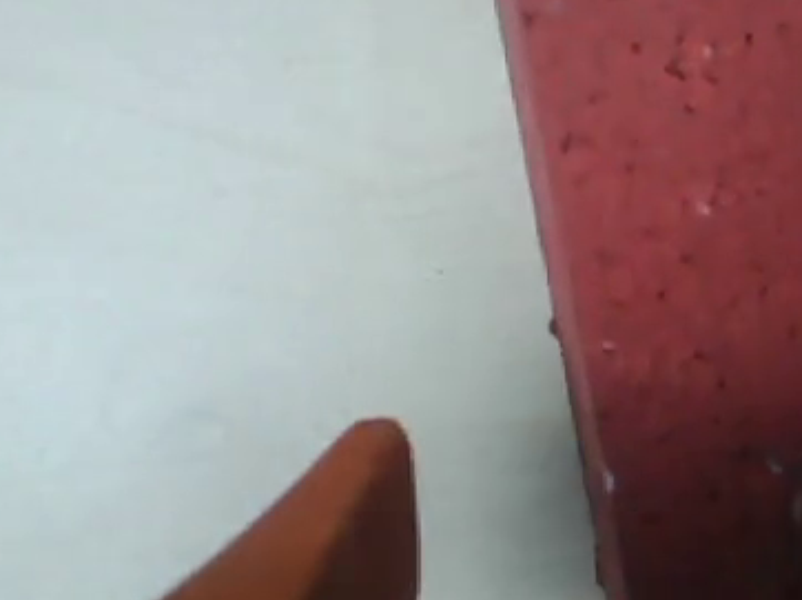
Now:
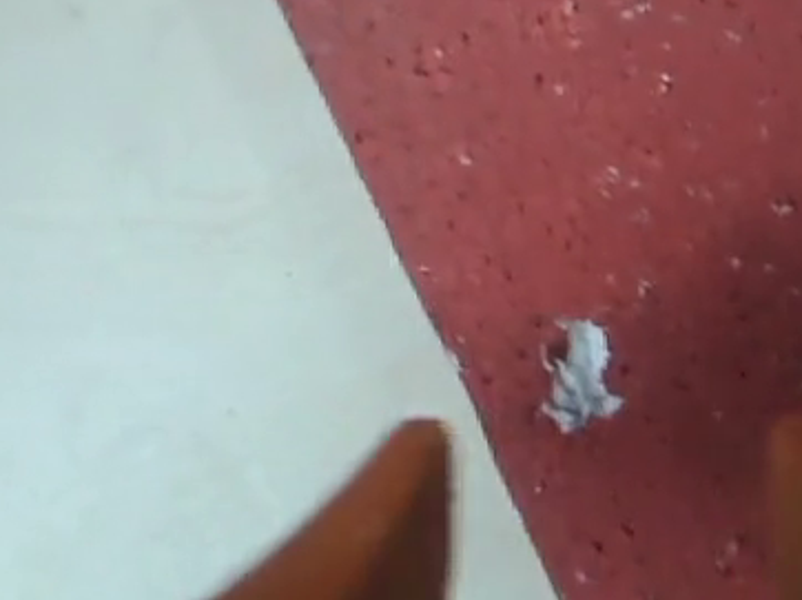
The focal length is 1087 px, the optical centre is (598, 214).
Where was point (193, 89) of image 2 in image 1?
out of view
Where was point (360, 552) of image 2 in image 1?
on the gripper
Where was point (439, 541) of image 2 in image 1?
on the gripper
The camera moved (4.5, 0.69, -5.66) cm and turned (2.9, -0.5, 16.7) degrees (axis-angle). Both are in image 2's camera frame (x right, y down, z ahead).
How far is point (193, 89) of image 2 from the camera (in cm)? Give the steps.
In image 1: out of view, so can't triangulate
Estimated depth ~ 22.0 cm
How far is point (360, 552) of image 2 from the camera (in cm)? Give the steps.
In image 1: it moves with the camera, so can't triangulate
Estimated depth ~ 8.7 cm
